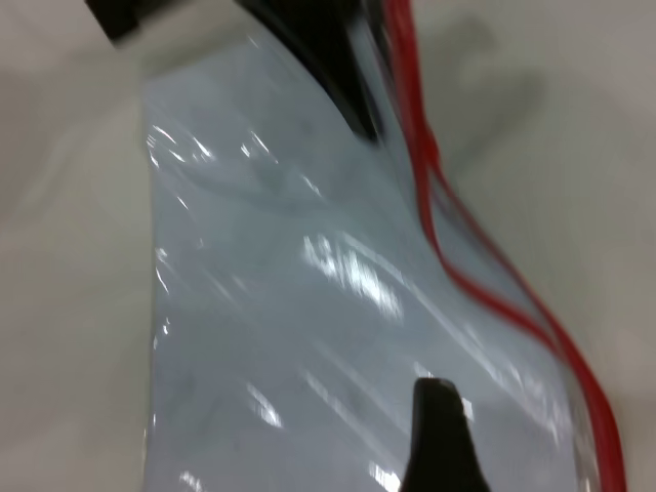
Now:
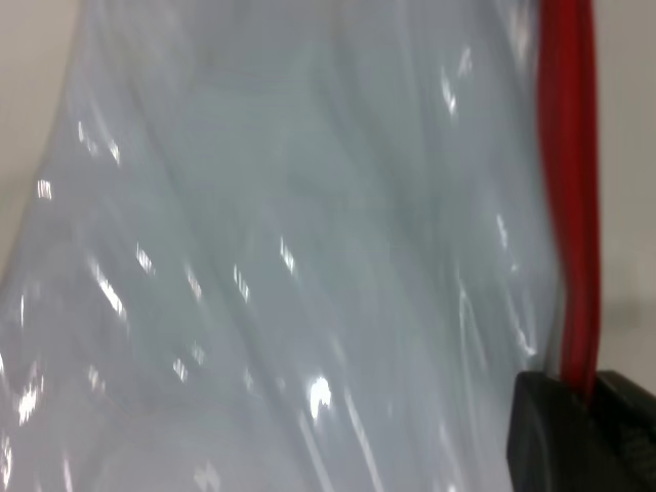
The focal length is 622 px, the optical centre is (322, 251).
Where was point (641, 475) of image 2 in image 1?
on the gripper
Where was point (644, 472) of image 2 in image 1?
on the gripper
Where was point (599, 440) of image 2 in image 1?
on the gripper
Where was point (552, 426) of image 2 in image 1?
on the gripper
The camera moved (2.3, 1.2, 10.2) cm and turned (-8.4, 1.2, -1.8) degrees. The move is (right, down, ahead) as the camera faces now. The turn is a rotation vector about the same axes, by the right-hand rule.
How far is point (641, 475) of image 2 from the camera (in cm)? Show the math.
In image 1: it moves with the camera, so can't triangulate
Depth by eye ≈ 9.2 cm
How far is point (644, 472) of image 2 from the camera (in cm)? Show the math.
In image 1: it moves with the camera, so can't triangulate
Depth by eye ≈ 9.2 cm
